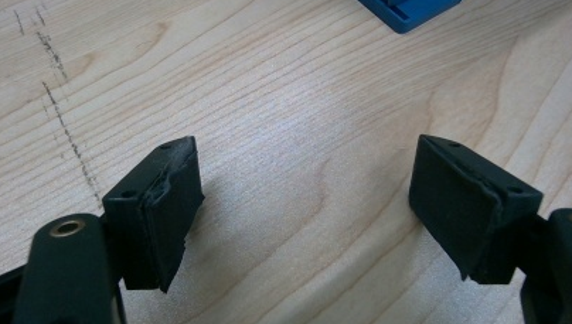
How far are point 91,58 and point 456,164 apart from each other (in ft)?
0.47

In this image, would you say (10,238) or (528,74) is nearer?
(10,238)

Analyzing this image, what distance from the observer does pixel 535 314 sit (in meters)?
0.06

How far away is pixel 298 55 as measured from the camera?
133 millimetres

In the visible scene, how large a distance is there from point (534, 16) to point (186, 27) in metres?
0.16

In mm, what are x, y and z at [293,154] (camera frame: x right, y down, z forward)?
(3, -3, 112)

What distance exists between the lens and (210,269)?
0.312 ft

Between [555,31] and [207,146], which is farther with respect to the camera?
[555,31]

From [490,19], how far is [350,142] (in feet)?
0.32

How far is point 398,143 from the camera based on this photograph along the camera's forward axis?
4.50 inches

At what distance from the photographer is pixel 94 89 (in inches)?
4.92

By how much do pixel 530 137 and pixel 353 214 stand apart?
7.6 centimetres

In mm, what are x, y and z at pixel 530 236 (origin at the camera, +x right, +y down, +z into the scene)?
(47, 14, 58)

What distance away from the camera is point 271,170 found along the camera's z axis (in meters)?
0.11

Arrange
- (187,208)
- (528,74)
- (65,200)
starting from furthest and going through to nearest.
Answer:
1. (528,74)
2. (65,200)
3. (187,208)

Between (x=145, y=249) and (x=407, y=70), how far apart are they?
0.388 feet

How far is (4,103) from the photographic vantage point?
0.12 metres

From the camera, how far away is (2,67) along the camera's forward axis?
13.0 centimetres

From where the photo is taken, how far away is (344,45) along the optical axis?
13.5 centimetres

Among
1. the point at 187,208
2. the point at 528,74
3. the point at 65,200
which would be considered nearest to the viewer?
the point at 187,208

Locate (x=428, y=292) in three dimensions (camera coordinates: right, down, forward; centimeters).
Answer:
(4.3, 3.9, 9.2)

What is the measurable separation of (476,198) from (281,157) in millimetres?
64
